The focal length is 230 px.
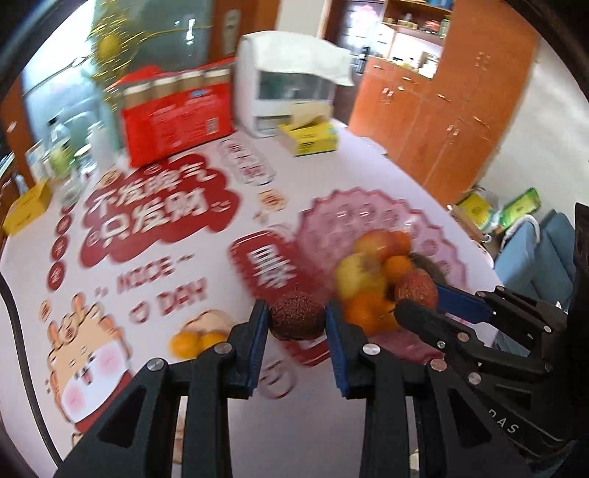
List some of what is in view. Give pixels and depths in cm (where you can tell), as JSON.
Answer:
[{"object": "clear glass dish", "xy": [381, 219]}, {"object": "dark red speckled fruit", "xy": [296, 315], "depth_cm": 11.4}, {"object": "yellow tissue box", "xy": [311, 138], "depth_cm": 49.6}, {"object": "pink scalloped fruit plate", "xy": [342, 213], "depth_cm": 34.4}, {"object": "white appliance", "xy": [279, 88], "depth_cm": 45.8}, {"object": "small yellow box", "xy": [29, 205]}]

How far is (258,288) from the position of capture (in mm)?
296

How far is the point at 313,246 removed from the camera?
293mm

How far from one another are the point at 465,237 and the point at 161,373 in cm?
62.5

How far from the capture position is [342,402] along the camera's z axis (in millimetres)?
219

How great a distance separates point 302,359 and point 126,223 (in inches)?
14.35

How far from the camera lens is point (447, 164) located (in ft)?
4.573

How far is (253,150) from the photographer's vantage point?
50.9cm

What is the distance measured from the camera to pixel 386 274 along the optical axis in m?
0.266

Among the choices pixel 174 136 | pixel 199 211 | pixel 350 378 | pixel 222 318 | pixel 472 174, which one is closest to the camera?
pixel 350 378

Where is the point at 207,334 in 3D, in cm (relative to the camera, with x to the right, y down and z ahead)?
(-9.4, 9.4, 22.5)

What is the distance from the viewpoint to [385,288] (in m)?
0.261

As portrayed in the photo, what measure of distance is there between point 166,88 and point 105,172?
0.260m

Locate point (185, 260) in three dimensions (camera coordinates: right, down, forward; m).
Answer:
(-0.156, 0.016, 0.302)

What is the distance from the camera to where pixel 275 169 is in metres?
0.472

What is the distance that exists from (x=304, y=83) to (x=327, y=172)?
0.877 ft

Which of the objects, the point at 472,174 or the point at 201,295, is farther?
the point at 472,174

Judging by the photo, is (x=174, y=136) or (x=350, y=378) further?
(x=174, y=136)
